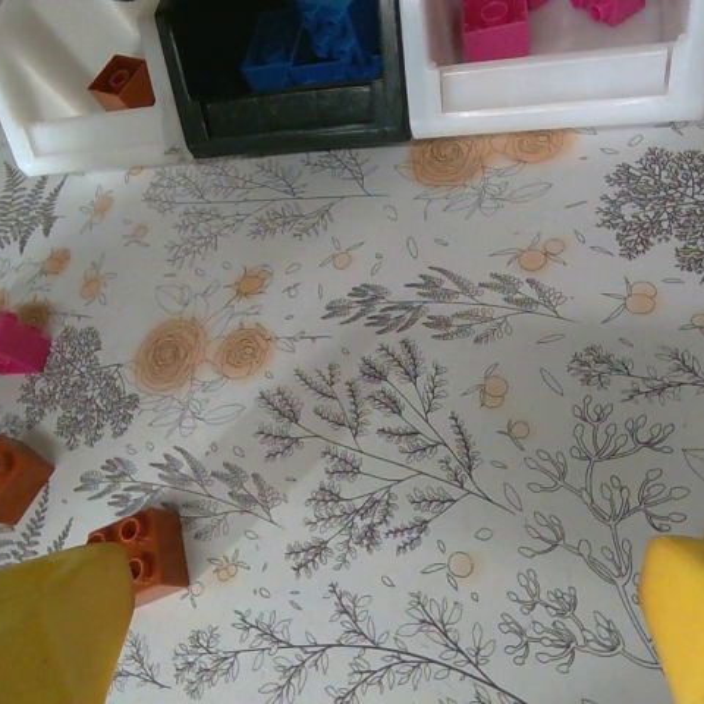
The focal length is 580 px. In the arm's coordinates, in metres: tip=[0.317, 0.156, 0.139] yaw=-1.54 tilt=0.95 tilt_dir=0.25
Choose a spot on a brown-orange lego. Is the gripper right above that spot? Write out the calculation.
Brown-orange lego: at (148, 534)
Going straight down, the gripper lands at: (489, 609)
Error right in the image: about -0.128 m
Error up in the image: about 0.031 m
Image right, in the arm's axes = (cos(yaw), sin(yaw)) = (cos(-1.54), sin(-1.54)) = (0.031, -1.000)
Image up, in the arm's axes = (-sin(yaw), cos(yaw)) = (1.000, 0.031)
Move = error right * image right + error up * image up = -0.128 * (0.031, -1.000) + 0.031 * (1.000, 0.031) = (0.027, 0.129) m
Target = tip + move = (0.317, 0.156) + (0.027, 0.129) = (0.344, 0.285) m
Length of the move = sqrt(0.027^2 + 0.129^2) = 0.132 m
Lined up (within 0.02 m)? 0.132 >= 0.02, so no
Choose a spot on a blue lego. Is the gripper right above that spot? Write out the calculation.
Blue lego: at (269, 59)
Going straight down, the gripper lands at: (489, 609)
Error right in the image: about -0.086 m
Error up in the image: about 0.281 m
Image right, in the arm's axes = (cos(yaw), sin(yaw)) = (cos(-1.54), sin(-1.54)) = (0.031, -1.000)
Image up, in the arm's axes = (-sin(yaw), cos(yaw)) = (1.000, 0.031)
Move = error right * image right + error up * image up = -0.086 * (0.031, -1.000) + 0.281 * (1.000, 0.031) = (0.278, 0.095) m
Target = tip + move = (0.317, 0.156) + (0.278, 0.095) = (0.595, 0.251) m
Length of the move = sqrt(0.278^2 + 0.095^2) = 0.294 m
Lined up (within 0.02 m)? 0.294 >= 0.02, so no
